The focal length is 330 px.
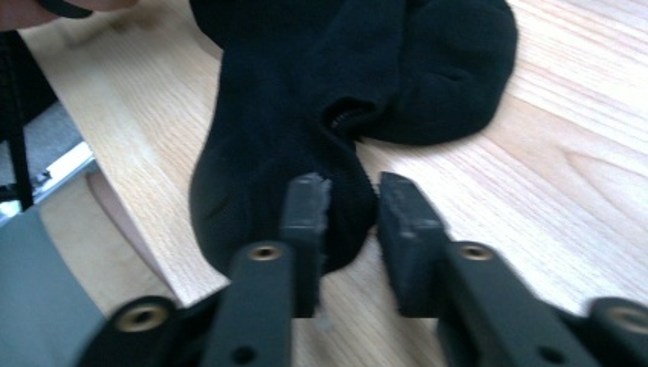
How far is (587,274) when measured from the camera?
0.093 meters

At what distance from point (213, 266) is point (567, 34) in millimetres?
156

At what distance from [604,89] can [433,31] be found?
6.4cm

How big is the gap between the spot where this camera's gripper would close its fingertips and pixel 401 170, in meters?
0.023

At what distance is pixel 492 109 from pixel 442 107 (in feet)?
0.060

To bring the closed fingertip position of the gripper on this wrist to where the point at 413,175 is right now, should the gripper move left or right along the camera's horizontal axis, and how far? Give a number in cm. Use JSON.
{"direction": "right", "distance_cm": 2.3}

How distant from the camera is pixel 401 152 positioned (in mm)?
122

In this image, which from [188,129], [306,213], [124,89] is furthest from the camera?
[124,89]

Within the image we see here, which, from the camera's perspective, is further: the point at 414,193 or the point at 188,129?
the point at 188,129

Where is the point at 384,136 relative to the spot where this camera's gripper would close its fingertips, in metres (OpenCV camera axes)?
(0.013, -0.023, 0.007)

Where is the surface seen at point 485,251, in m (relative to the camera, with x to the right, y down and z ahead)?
(0.033, 0.014, 0.068)

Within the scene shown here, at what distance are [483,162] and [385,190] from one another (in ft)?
0.153

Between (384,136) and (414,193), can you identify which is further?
(384,136)

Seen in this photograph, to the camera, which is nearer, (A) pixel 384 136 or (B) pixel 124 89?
(A) pixel 384 136

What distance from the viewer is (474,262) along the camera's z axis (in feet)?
0.212

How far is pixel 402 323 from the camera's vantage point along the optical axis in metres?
0.097

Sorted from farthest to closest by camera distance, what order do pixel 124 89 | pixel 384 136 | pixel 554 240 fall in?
pixel 124 89
pixel 384 136
pixel 554 240

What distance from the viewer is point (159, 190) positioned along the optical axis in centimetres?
13.7

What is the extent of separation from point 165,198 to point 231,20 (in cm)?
8.7

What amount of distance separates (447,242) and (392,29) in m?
0.078

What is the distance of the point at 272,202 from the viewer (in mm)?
98

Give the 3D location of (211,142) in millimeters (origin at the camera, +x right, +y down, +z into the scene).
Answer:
(-40, -14, 118)

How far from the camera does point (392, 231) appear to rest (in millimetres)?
80

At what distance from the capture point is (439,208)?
0.361 ft

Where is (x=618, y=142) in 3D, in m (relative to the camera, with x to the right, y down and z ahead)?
(0.095, -0.013, 0.107)

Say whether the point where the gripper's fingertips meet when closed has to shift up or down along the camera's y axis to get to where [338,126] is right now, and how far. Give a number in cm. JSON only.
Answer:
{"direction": "up", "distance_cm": 2.4}

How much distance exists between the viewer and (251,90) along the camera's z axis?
0.418 ft
